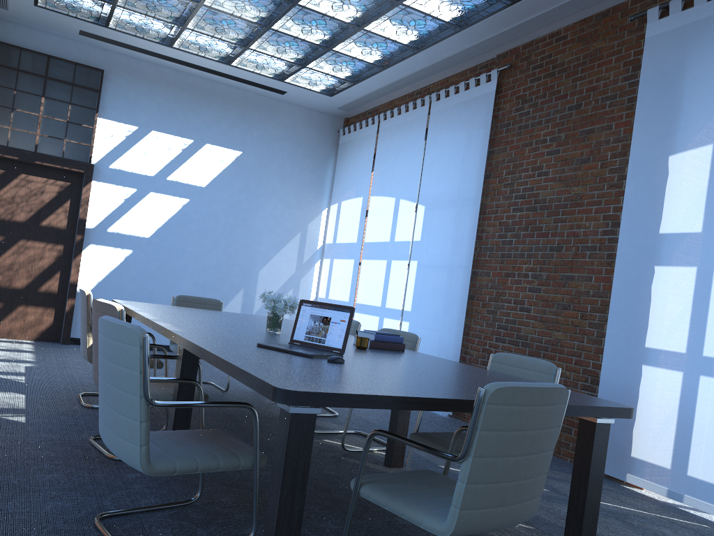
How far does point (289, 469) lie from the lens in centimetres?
214

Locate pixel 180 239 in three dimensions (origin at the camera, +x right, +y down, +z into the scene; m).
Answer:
(-2.56, -0.78, 8.94)

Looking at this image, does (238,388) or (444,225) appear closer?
(238,388)

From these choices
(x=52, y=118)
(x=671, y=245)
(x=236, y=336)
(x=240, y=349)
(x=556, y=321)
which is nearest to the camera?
(x=240, y=349)

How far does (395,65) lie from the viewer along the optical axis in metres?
7.50

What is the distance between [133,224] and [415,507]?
7348 mm

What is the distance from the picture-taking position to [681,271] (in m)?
4.51

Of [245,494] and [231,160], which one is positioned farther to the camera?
[231,160]

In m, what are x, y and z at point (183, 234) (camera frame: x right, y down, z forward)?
(-2.52, -0.84, 8.95)

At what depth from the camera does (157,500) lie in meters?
3.11

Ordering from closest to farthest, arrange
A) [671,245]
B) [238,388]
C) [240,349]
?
[240,349]
[671,245]
[238,388]

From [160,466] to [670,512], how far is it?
3.44 metres

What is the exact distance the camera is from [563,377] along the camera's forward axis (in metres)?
5.45

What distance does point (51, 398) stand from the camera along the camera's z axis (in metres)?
5.02

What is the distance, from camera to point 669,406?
176 inches

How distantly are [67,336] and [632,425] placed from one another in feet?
22.7

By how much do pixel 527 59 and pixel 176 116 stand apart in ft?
16.3

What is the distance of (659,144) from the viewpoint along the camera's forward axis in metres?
4.80

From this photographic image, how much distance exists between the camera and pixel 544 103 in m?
6.06

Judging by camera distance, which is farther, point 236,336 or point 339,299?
point 339,299

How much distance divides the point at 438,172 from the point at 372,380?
520 cm

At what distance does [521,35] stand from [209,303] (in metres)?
4.27

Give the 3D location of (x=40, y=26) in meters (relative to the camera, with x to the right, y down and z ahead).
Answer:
(-4.00, -3.36, 7.81)
